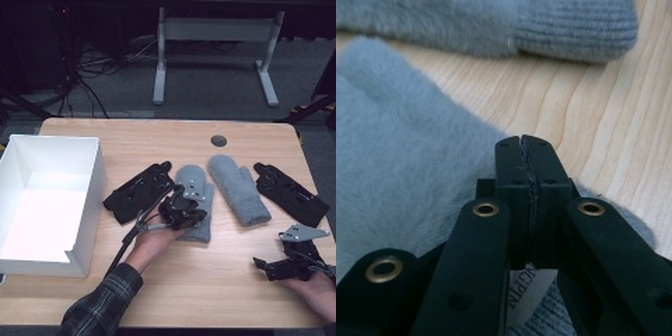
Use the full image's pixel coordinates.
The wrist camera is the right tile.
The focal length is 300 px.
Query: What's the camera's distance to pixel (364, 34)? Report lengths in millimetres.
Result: 178 millimetres
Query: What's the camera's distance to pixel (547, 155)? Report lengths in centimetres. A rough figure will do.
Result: 10 centimetres
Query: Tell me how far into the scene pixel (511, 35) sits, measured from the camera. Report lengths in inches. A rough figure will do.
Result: 7 inches
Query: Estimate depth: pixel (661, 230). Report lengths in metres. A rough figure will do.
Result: 0.14 metres
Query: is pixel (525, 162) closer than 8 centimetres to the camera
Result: no
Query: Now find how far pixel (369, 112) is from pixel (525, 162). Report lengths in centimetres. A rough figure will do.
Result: 9 centimetres
